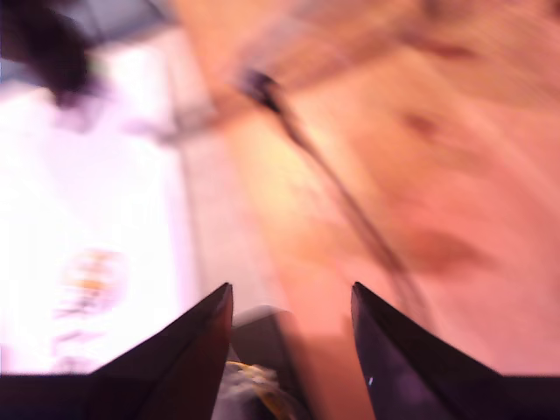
**Question:** Guess how far the spot at pixel [97, 315] is from the lens.
**Answer:** 0.277 meters.

**Question:** Depth to the spot at pixel [374, 290], please.
**Answer:** 0.239 meters.

**Question:** If you measured from the camera, how much farther would the spot at pixel [422, 57] be than the spot at pixel [373, 220]?
**Answer:** 0.073 meters.

**Question:** How far apart, point to point, are the spot at pixel [97, 315] and the spot at pixel [422, 57]?
**Answer:** 0.326 meters.

**Question:** From the camera's point of view, is the spot at pixel [125, 280] more than 0.5 meters away?
**Answer:** Nope.

**Question:** What distance separates the spot at pixel [366, 53] from the spot at pixel [125, 280]?
**Answer:** 0.279 meters.

